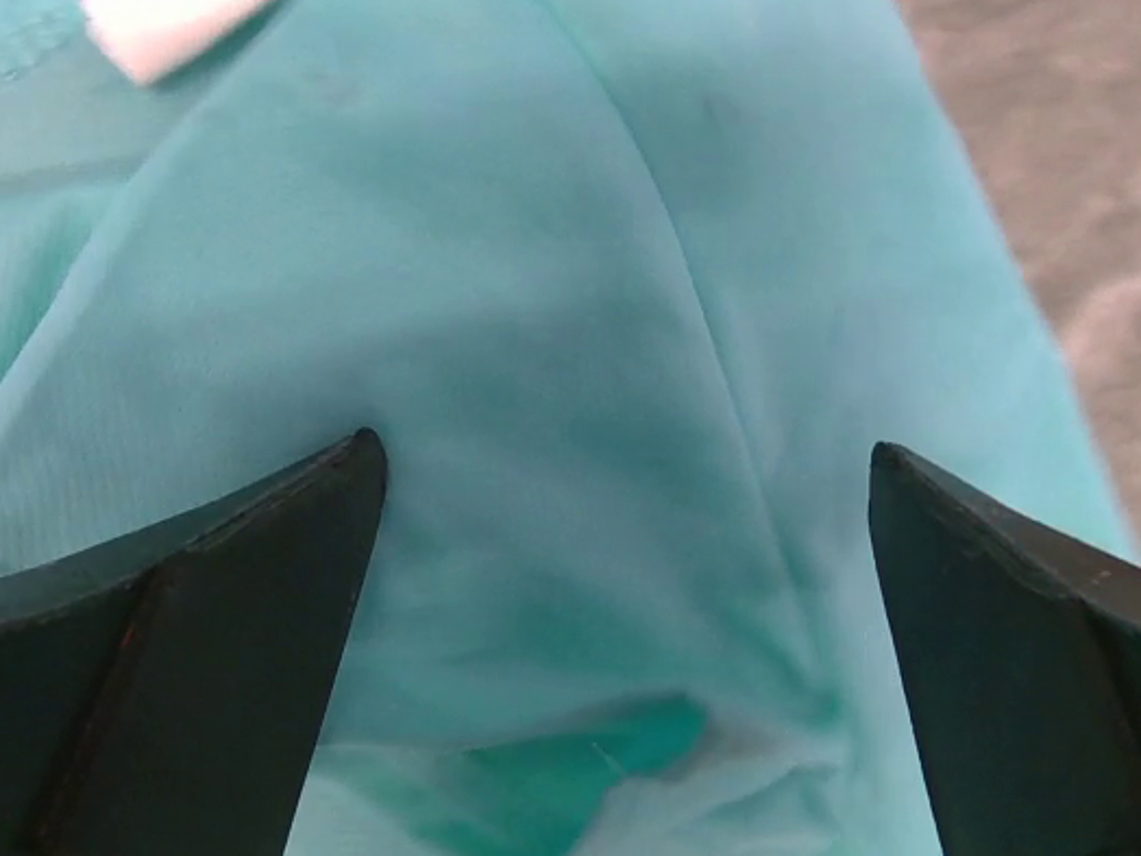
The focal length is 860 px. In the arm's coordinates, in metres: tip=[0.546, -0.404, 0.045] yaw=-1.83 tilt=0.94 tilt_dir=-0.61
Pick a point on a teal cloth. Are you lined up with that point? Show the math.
Teal cloth: pixel (578, 192)
Going straight down, the gripper lands at: (585, 445)
Error right in the image: about -0.003 m
Error up in the image: about 0.049 m
Image right, in the arm's axes = (cos(yaw), sin(yaw)) = (cos(-1.83), sin(-1.83)) = (-0.256, -0.967)
Image up, in the arm's axes = (-sin(yaw), cos(yaw)) = (0.967, -0.256)
Move = error right * image right + error up * image up = -0.003 * (-0.256, -0.967) + 0.049 * (0.967, -0.256) = (0.048, -0.010) m
Goal = tip + move = (0.546, -0.404) + (0.048, -0.010) = (0.594, -0.414) m
Distance to move = sqrt(0.048^2 + (-0.010)^2) = 0.049 m
Lined up (within 0.02 m)? 0.049 >= 0.02, so no
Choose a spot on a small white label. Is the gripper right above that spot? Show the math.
Small white label: pixel (157, 7)
Going straight down, the gripper lands at: (585, 445)
Error right in the image: about -0.073 m
Error up in the image: about 0.073 m
Image right, in the arm's axes = (cos(yaw), sin(yaw)) = (cos(-1.83), sin(-1.83)) = (-0.256, -0.967)
Image up, in the arm's axes = (-sin(yaw), cos(yaw)) = (0.967, -0.256)
Move = error right * image right + error up * image up = -0.073 * (-0.256, -0.967) + 0.073 * (0.967, -0.256) = (0.089, 0.052) m
Goal = tip + move = (0.546, -0.404) + (0.089, 0.052) = (0.635, -0.352) m
Distance to move = sqrt(0.089^2 + 0.052^2) = 0.103 m
Lined up (within 0.02 m)? 0.103 >= 0.02, so no
